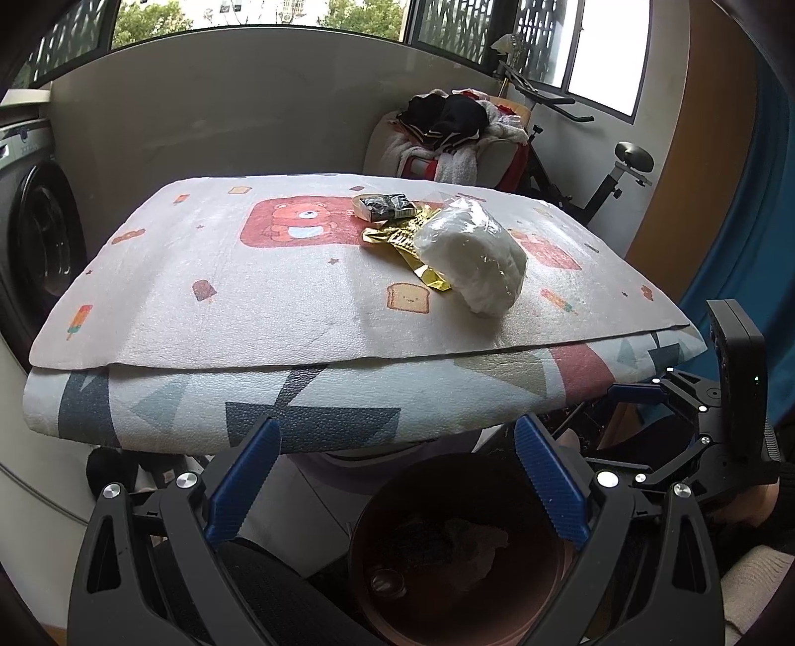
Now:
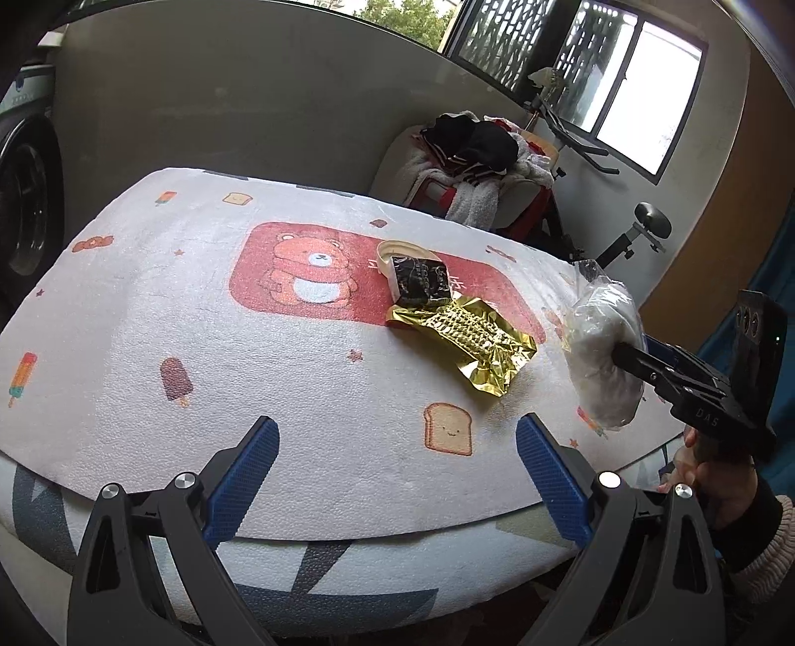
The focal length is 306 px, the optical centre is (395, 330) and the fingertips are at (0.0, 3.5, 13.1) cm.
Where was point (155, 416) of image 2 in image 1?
[187, 310]
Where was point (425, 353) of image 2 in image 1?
[392, 259]
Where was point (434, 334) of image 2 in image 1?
[395, 242]
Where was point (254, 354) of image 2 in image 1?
[259, 270]
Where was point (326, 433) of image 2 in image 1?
[310, 303]
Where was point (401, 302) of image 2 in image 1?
[370, 228]
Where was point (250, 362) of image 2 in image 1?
[257, 274]
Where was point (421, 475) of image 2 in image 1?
[382, 324]
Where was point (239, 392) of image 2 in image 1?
[249, 289]
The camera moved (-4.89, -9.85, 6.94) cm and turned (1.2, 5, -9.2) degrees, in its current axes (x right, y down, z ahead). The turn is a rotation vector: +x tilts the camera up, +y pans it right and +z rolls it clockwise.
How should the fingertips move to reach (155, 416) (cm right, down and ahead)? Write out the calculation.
In image 1: (187, 310)
Lens distortion: too large to triangulate
Depth ≈ 14.3 cm
Right of the camera ≈ -15.2 cm
Down from the camera ≈ 5.4 cm
Offset = (right, down, depth) − fingertips = (-15.2, 5.4, 14.3) − (0.0, 3.5, 13.1) = (-15.2, 1.9, 1.2) cm
Between the fingers? no
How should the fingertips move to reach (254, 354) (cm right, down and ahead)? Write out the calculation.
In image 1: (259, 270)
Lens distortion: too large to triangulate
Depth ≈ 20.8 cm
Right of the camera ≈ -10.4 cm
Down from the camera ≈ 1.8 cm
Offset = (right, down, depth) − fingertips = (-10.4, 1.8, 20.8) − (0.0, 3.5, 13.1) = (-10.4, -1.7, 7.7) cm
Between the fingers? no
